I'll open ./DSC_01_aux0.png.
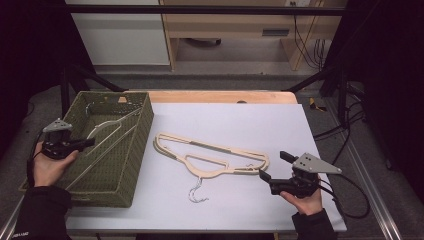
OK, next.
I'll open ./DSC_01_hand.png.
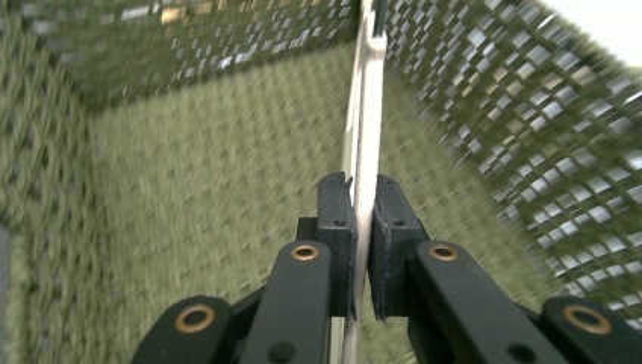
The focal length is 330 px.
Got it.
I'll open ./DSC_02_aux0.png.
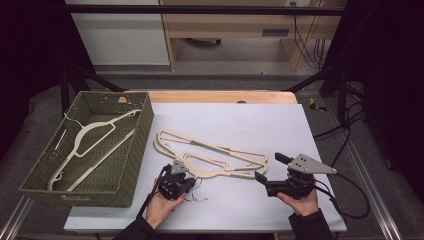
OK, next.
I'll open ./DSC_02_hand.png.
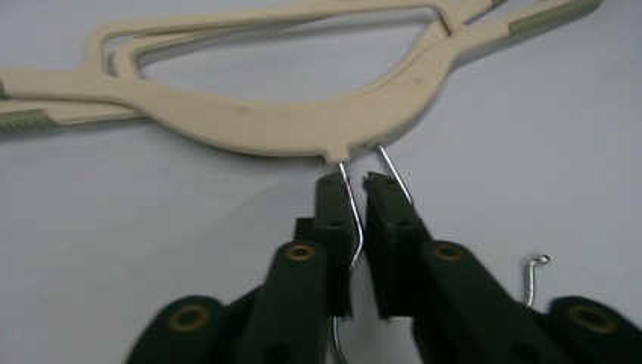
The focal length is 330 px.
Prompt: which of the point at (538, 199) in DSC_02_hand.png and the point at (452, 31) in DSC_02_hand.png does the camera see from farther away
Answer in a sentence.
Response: Out of the point at (538, 199) in DSC_02_hand.png and the point at (452, 31) in DSC_02_hand.png, the one further from the camera is the point at (452, 31) in DSC_02_hand.png.

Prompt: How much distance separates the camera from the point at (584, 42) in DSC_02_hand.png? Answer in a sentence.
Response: The camera is separated from the point at (584, 42) in DSC_02_hand.png by 6.7in.

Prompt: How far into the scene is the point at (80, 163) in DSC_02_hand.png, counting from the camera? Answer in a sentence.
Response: The distance between the lens and the point at (80, 163) in DSC_02_hand.png is 4.3in.

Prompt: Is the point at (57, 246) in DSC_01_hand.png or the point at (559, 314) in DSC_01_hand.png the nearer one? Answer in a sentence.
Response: Between the point at (57, 246) in DSC_01_hand.png and the point at (559, 314) in DSC_01_hand.png, the one closer to the camera is the point at (559, 314) in DSC_01_hand.png.

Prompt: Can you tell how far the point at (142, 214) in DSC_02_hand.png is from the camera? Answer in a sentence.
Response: Relative to the camera, the point at (142, 214) in DSC_02_hand.png sits at a depth of 4.1in.

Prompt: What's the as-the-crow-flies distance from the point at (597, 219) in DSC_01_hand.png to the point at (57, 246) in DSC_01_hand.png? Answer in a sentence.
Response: A straight line from the point at (597, 219) in DSC_01_hand.png to the point at (57, 246) in DSC_01_hand.png would be 10.6in long.

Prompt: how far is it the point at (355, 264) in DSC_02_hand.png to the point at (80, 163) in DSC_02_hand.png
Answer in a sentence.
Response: The real-world distance between the point at (355, 264) in DSC_02_hand.png and the point at (80, 163) in DSC_02_hand.png is approximately 3.8in.

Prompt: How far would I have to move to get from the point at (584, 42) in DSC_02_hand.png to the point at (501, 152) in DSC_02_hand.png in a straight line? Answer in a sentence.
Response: The segment joining the point at (584, 42) in DSC_02_hand.png and the point at (501, 152) in DSC_02_hand.png has a length of 3.7in.

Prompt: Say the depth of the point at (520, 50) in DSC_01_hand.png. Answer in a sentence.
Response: The camera is separated from the point at (520, 50) in DSC_01_hand.png by 6.7in.

